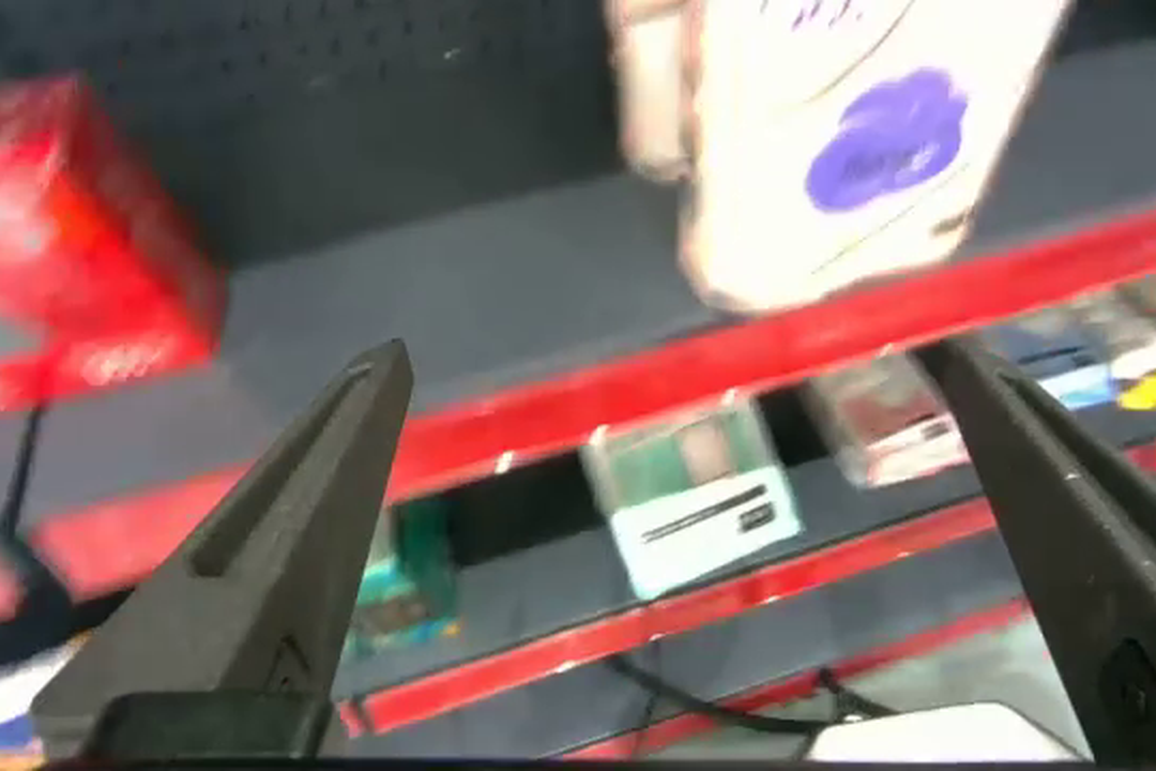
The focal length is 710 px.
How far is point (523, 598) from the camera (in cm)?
68.2
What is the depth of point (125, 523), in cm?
32.4
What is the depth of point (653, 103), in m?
0.375
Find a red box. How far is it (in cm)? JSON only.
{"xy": [78, 264], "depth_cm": 30.1}
